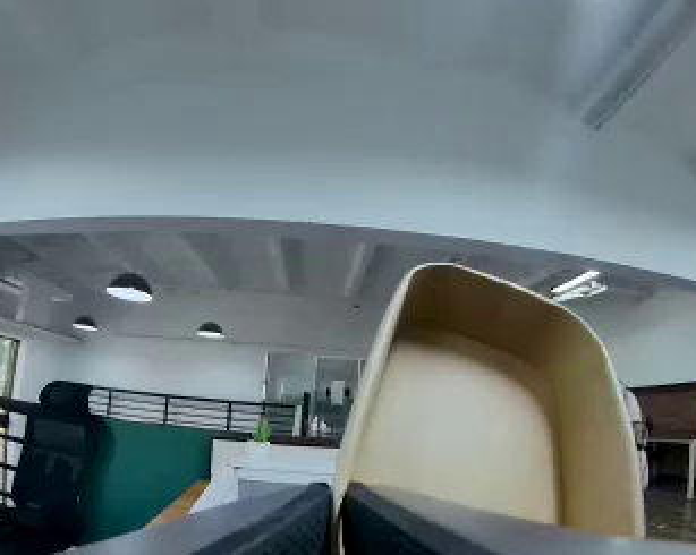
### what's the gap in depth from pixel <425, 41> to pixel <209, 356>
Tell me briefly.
It's 4.27 metres deeper.

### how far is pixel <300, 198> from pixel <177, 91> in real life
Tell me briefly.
Somewhere around 1.29 metres.

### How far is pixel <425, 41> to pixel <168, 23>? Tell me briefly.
Around 1.91 metres.

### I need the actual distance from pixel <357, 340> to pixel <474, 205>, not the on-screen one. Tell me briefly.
Approximately 5.16 metres.

